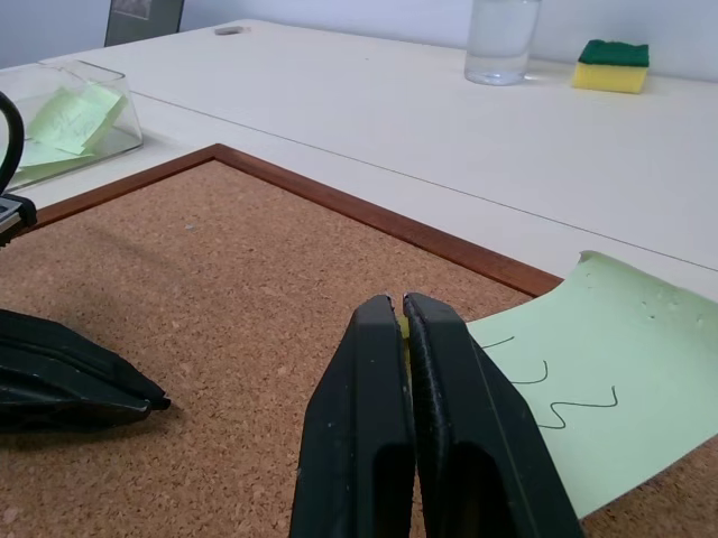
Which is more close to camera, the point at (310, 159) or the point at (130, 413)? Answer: point at (130, 413)
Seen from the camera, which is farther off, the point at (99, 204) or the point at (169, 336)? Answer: point at (99, 204)
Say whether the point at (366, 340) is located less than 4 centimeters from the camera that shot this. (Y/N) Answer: N.
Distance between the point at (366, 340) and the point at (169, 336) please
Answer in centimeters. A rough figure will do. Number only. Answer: 12
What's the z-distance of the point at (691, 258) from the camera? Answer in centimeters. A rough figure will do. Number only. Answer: 23
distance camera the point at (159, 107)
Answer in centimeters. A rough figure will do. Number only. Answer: 43
